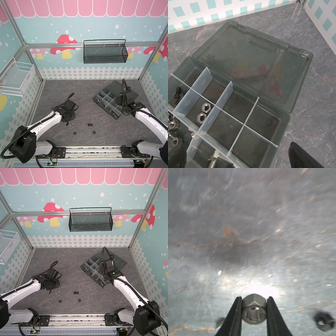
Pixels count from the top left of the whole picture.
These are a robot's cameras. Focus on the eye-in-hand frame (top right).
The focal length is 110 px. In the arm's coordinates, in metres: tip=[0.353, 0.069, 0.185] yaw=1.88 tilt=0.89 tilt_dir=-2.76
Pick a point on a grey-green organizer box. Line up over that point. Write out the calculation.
Grey-green organizer box: pixel (284, 127)
Spot straight below the gripper: (243, 144)
Offset right in the image ≈ 0.088 m
Offset up in the image ≈ 0.031 m
Image right, in the arm's axes = (cos(yaw), sin(yaw)) = (cos(1.88), sin(1.88)) = (-0.304, 0.953)
Image up, in the arm's axes = (-sin(yaw), cos(yaw)) = (-0.953, -0.304)
Move = offset right × image right + offset up × image up = 0.088 × (-0.304, 0.953) + 0.031 × (-0.953, -0.304) = (-0.056, 0.074) m
Goal = tip + move = (0.353, 0.069) + (-0.056, 0.074) = (0.297, 0.143) m
Distance to move = √((-0.056)² + 0.074²) = 0.093 m
Lined up already (within 0.02 m)? 0.093 ≥ 0.02, so no
